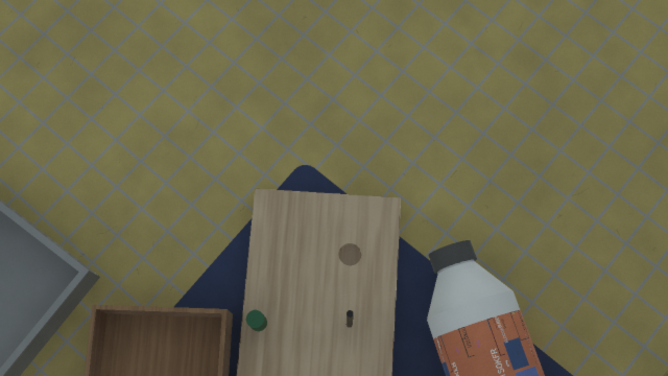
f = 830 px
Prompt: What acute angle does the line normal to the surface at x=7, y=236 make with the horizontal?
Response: 90°

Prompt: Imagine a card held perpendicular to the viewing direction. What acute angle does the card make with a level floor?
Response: 15°

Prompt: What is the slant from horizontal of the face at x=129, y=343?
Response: 0°

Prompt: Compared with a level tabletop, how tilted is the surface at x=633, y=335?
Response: 0°

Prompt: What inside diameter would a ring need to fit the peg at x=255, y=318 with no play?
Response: 0.5 in

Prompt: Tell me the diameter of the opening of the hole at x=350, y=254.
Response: 0.6 in

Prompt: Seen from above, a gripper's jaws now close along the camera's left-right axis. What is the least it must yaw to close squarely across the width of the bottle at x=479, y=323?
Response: 15°

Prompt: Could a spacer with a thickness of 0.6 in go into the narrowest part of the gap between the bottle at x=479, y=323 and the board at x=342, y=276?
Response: yes

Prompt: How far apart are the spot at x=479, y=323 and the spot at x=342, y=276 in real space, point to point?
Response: 4.2 in

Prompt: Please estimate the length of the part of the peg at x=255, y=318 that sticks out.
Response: 0.9 in

